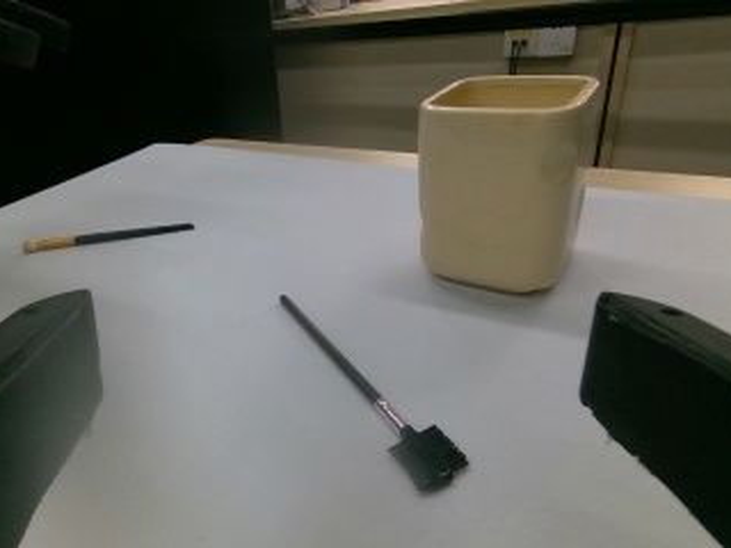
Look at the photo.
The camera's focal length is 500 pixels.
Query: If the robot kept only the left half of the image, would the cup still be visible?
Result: no
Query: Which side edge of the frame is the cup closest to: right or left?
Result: right
